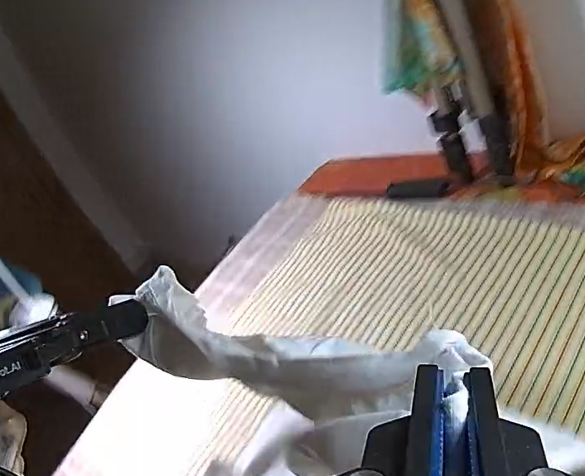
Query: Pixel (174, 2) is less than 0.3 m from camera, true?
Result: No
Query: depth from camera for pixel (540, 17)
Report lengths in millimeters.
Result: It's 391 mm away.
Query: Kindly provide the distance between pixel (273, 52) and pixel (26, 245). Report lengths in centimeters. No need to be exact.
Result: roughly 121 cm
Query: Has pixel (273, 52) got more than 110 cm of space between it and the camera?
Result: No
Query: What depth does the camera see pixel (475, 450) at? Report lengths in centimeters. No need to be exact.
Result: Close to 9 cm.
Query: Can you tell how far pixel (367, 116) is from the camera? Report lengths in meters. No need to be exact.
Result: It's roughly 0.58 m from the lens.
